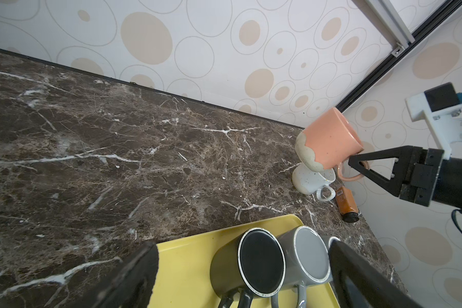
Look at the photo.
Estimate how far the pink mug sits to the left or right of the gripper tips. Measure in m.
0.148 m right
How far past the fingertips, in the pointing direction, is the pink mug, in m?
0.206 m
